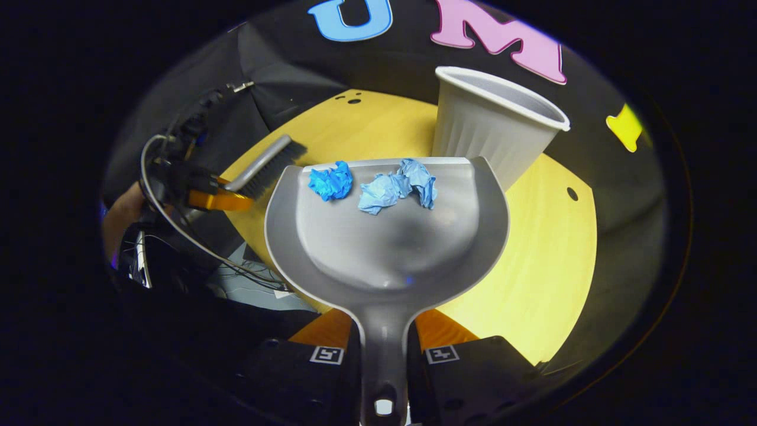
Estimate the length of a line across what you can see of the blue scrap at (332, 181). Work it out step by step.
Real size ≈ 4.4 cm
Endpoints: (311, 189), (352, 175)
Size in the image = sqrt((352 - 311)^2 + (189 - 175)^2) = 43 px
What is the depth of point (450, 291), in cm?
11.5
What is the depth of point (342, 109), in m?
0.587
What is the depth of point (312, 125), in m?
0.547
